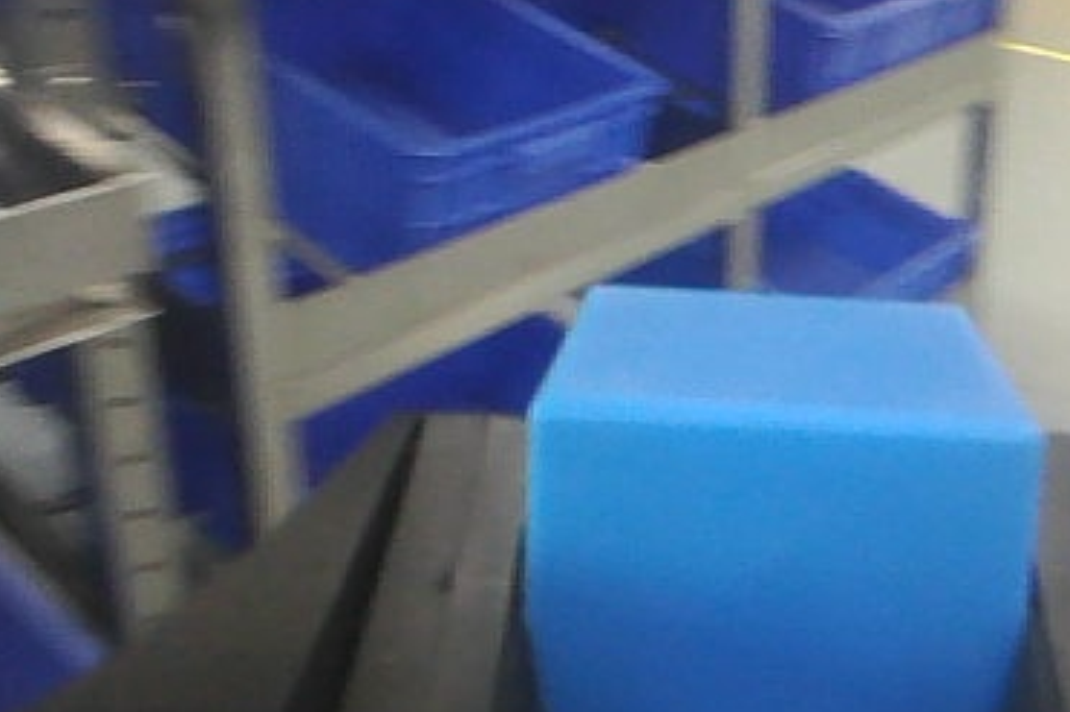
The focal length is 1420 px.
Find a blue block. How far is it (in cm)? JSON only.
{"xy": [785, 647], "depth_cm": 9.3}
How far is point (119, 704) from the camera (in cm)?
7.5
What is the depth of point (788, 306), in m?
0.110
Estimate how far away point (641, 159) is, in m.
1.469
